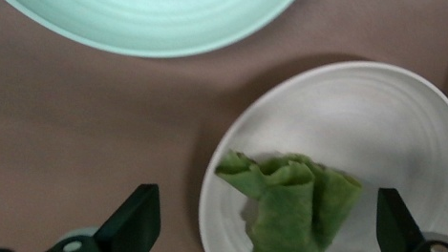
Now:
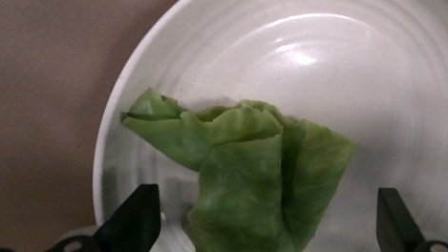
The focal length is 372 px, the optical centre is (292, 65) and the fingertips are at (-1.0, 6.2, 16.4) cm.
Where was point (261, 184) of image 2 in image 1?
[299, 212]
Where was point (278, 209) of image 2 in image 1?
[309, 228]
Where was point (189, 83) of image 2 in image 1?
[254, 143]
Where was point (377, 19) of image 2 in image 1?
[384, 97]
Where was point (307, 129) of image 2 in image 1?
[330, 176]
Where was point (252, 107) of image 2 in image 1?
[295, 161]
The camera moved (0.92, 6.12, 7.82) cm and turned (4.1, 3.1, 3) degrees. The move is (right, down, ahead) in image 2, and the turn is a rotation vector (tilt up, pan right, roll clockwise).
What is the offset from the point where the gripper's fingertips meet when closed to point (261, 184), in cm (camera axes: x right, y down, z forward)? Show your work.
Same point in image 1: (299, 212)
Lens distortion: small
Corrected for the turn = (299, 212) rotated by (-4.1, -3.1, -3) degrees = (287, 244)
Parallax in y = 244 - 184 = 60 px
Pixels from centre = 244 - 65 = 179 px
Depth = (focal length · move down - pixels from centre · move ahead) / parallax = (372 · 6.12 - 179 · 7.82) / 60 = (2276.64 - 1399.78) / 60 = 876.86 / 60 = 14.6 cm
Right of the camera = (x - centre x) · depth / focal length = (261 - 292) · 14.6 / 372 = -1.2 cm
Down from the camera = (y - centre y) · depth / focal length = (184 - 65) · 14.6 / 372 = 4.7 cm
Offset = (right, down, depth) - fingertips = (-1.2, 4.7, 14.6) - (-1.0, 6.2, 16.4) = (-0.2, -1.5, -1.8) cm
Would the fingertips close on that exact spot? maybe
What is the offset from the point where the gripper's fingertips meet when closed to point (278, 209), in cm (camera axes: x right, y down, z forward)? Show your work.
Same point in image 1: (309, 228)
Lens distortion: small
Corrected for the turn = (309, 228) rotated by (-4.1, -3.1, -3) degrees = (299, 260)
Parallax in y = 260 - 209 = 51 px
Pixels from centre = 260 - 65 = 195 px
Depth = (focal length · move down - pixels from centre · move ahead) / parallax = (372 · 6.12 - 195 · 7.82) / 51 = (2276.64 - 1524.9) / 51 = 751.74 / 51 = 14.7 cm
Right of the camera = (x - centre x) · depth / focal length = (278 - 292) · 14.7 / 372 = -0.6 cm
Down from the camera = (y - centre y) · depth / focal length = (209 - 65) · 14.7 / 372 = 5.7 cm
Offset = (right, down, depth) - fingertips = (-0.6, 5.7, 14.7) - (-1.0, 6.2, 16.4) = (0.4, -0.5, -1.7) cm
Would the fingertips close on that exact spot? yes
